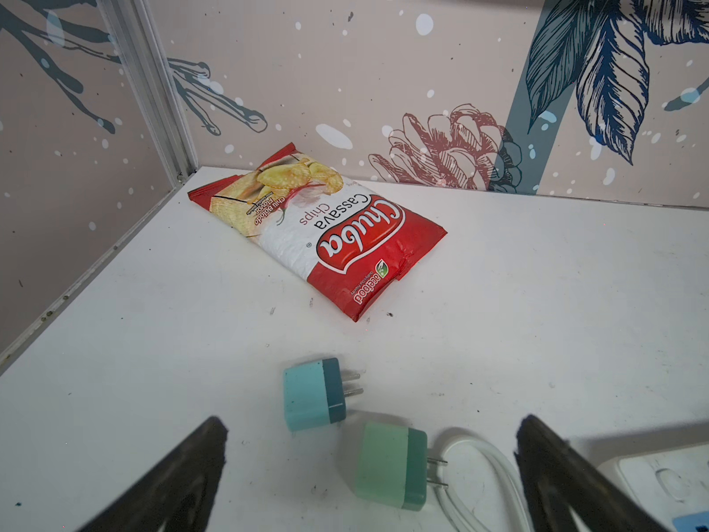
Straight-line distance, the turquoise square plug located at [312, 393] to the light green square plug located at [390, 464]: 0.071 m.
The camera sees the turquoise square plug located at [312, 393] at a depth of 0.228 m.
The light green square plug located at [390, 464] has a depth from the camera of 0.197 m.
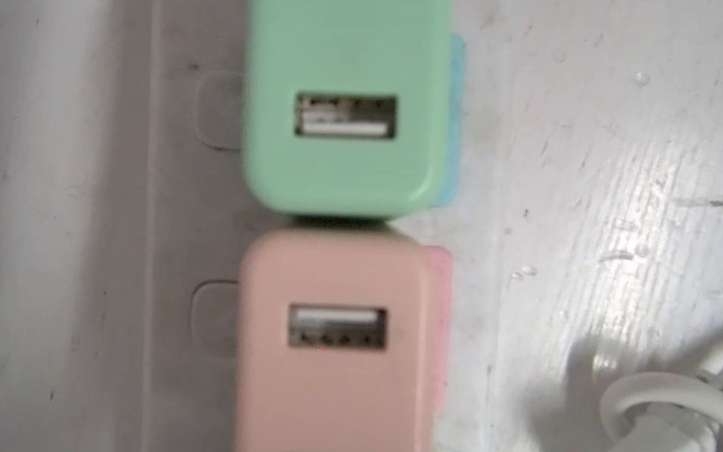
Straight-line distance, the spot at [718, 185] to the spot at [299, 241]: 0.130 m.
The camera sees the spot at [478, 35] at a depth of 0.107 m.
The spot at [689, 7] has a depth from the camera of 0.139 m.
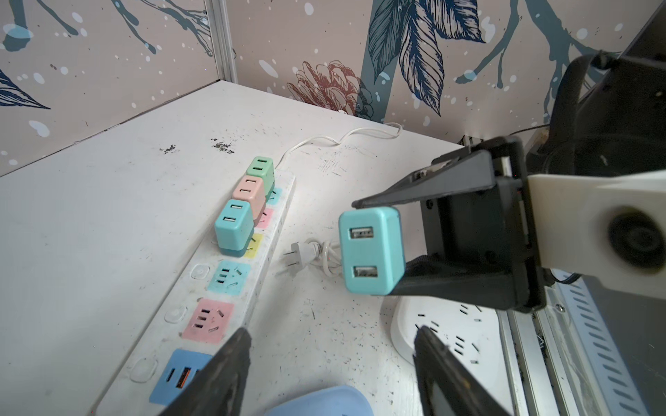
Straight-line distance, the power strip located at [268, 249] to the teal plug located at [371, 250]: 0.191 m.
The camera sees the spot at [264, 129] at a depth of 0.526 m.
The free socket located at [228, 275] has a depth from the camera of 0.248 m.
